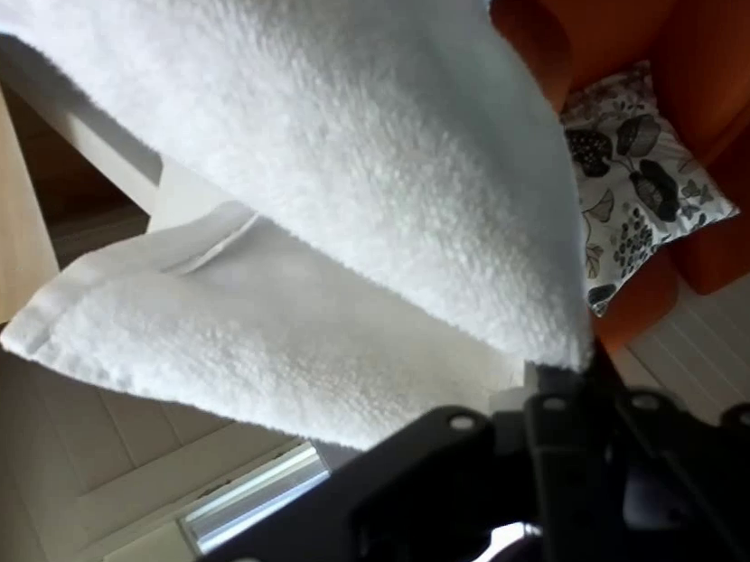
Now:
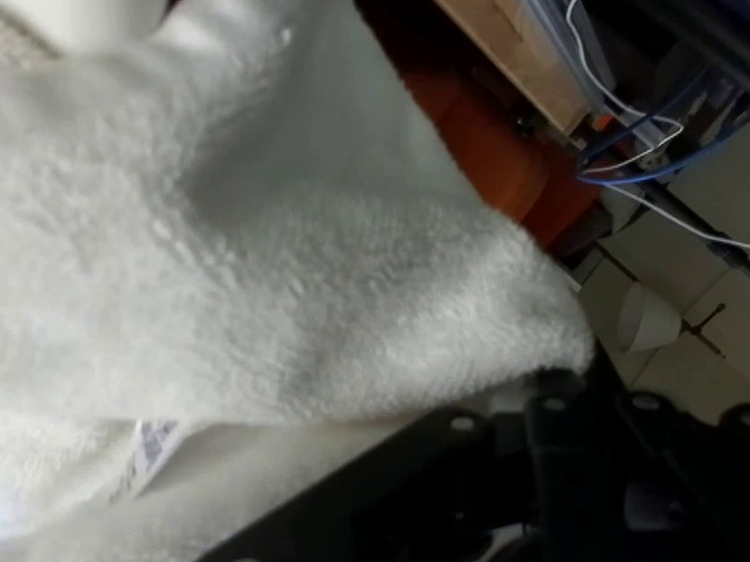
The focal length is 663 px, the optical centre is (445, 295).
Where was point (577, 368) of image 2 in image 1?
on the gripper
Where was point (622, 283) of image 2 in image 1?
out of view
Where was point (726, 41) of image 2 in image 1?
out of view
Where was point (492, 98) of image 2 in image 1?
out of view
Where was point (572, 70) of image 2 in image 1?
out of view
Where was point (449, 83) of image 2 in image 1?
out of view
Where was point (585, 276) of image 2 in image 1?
out of view
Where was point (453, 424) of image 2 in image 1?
on the gripper
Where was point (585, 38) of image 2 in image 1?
out of view
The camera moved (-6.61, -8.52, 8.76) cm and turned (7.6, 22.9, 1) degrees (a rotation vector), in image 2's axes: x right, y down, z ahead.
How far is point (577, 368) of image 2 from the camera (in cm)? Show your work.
Match in image 1: it moves with the camera, so can't triangulate
Depth ~ 14.5 cm
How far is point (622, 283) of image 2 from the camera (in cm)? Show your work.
Match in image 1: out of view, so can't triangulate
Depth ~ 254.2 cm
